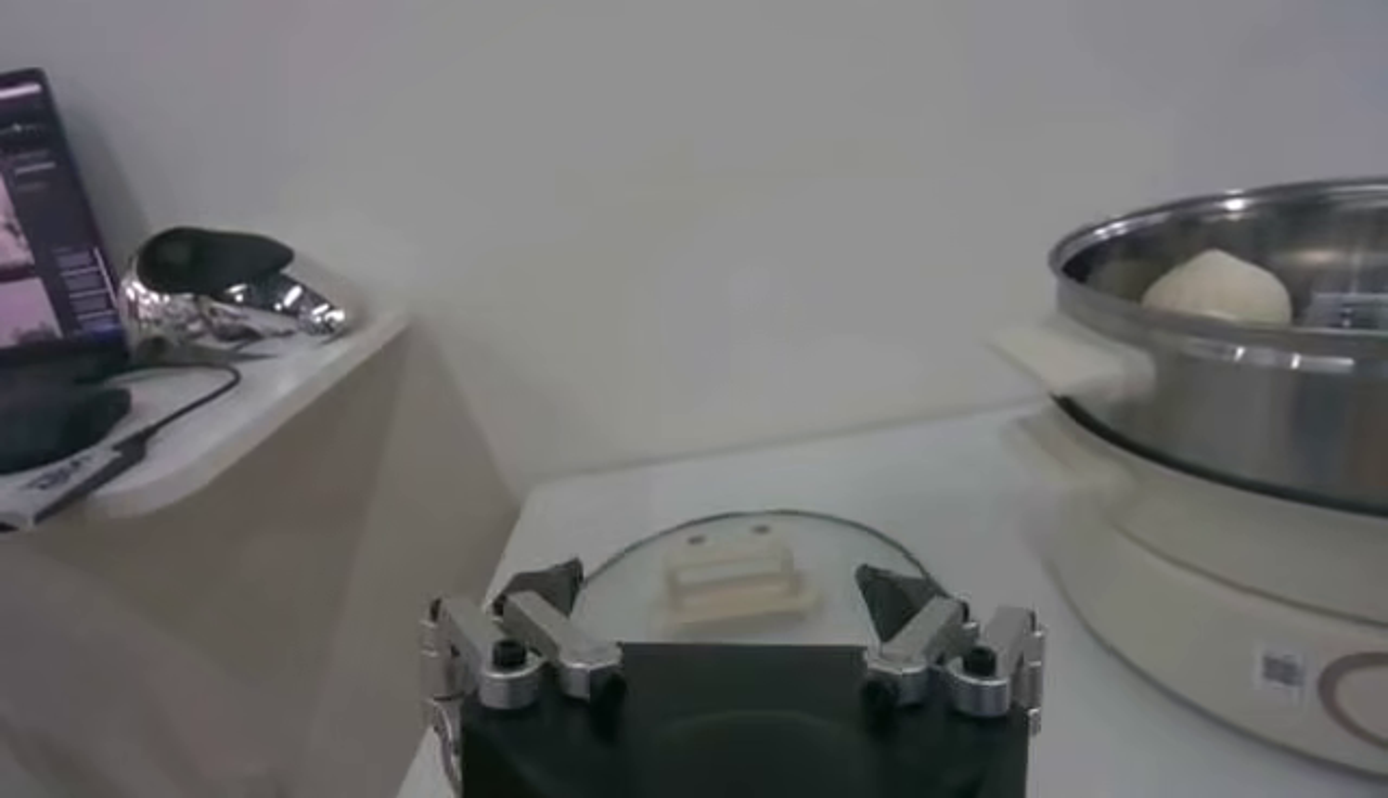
Q: The handle located at (1068, 356) — how long is it in metres? Round it. Leave out the unit.
A: 0.08
Q: What depth does the camera see the handle located at (1068, 356) at in metres? Round it. Leave out the unit.
A: 0.34
